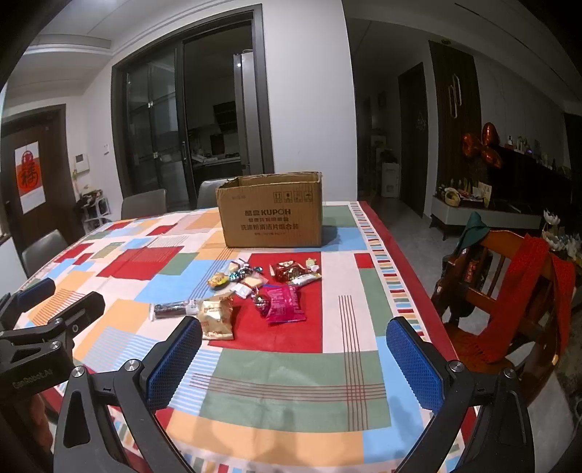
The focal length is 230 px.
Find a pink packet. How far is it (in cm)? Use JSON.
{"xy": [283, 309], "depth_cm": 31.4}
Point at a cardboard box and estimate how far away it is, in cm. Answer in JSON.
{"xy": [265, 211], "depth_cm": 48.1}
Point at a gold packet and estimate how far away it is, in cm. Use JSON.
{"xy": [215, 312], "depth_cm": 29.4}
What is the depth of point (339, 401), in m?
0.199
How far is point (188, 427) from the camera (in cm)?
16.7
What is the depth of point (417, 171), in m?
2.626
